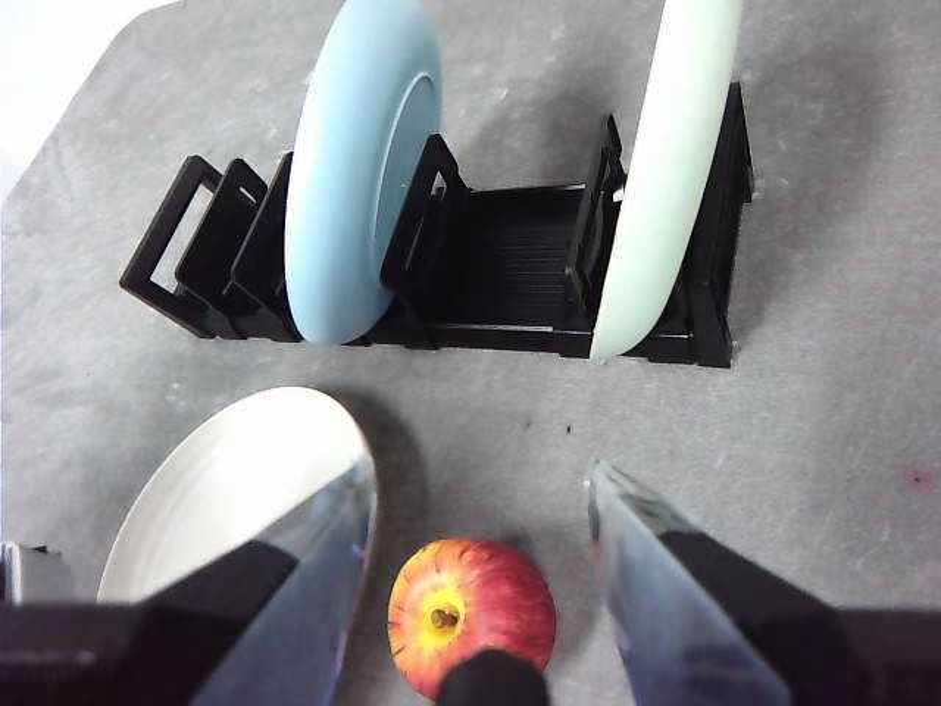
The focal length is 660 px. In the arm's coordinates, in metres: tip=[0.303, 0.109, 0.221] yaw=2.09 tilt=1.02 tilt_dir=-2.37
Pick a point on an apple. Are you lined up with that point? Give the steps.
Apple: pixel (468, 596)
Where the gripper would land if it went straight down: (653, 661)
Error right in the image: about -0.063 m
Error up in the image: about 0.017 m
Image right, in the arm's axes = (cos(yaw), sin(yaw)) = (cos(2.09), sin(2.09)) = (-0.496, 0.868)
Image up, in the arm's axes = (-sin(yaw), cos(yaw)) = (-0.868, -0.496)
Move = error right * image right + error up * image up = -0.063 * (-0.496, 0.868) + 0.017 * (-0.868, -0.496) = (0.016, -0.063) m
Target = tip + move = (0.303, 0.109) + (0.016, -0.063) = (0.319, 0.046) m
Distance to move = sqrt(0.016^2 + (-0.063)^2) = 0.065 m
Lined up (within 0.02 m)? 0.065 >= 0.02, so no
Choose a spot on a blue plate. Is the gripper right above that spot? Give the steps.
Blue plate: pixel (371, 113)
Where the gripper would land if it went straight down: (653, 661)
Error right in the image: about -0.067 m
Error up in the image: about 0.196 m
Image right, in the arm's axes = (cos(yaw), sin(yaw)) = (cos(2.09), sin(2.09)) = (-0.496, 0.868)
Image up, in the arm's axes = (-sin(yaw), cos(yaw)) = (-0.868, -0.496)
Move = error right * image right + error up * image up = -0.067 * (-0.496, 0.868) + 0.196 * (-0.868, -0.496) = (-0.137, -0.155) m
Target = tip + move = (0.303, 0.109) + (-0.137, -0.155) = (0.166, -0.046) m
Distance to move = sqrt((-0.137)^2 + (-0.155)^2) = 0.207 m
Lined up (within 0.02 m)? 0.207 >= 0.02, so no
